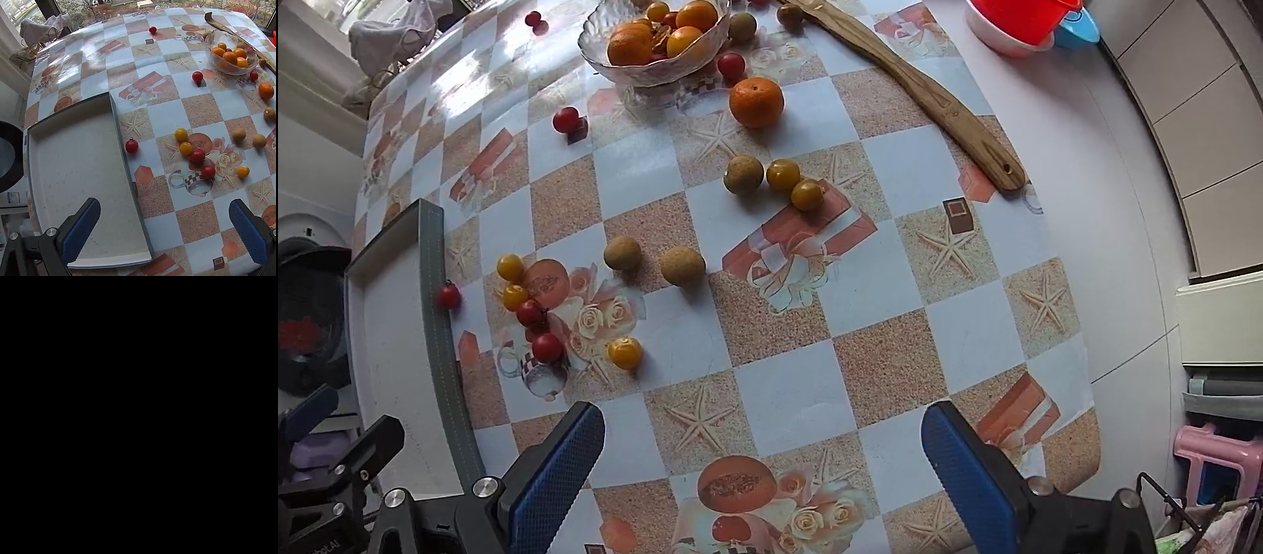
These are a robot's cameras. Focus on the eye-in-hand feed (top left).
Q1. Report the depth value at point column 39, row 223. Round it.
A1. 23cm

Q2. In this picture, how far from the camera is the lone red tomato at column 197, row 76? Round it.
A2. 27cm

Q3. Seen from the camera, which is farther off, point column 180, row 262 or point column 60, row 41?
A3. point column 60, row 41

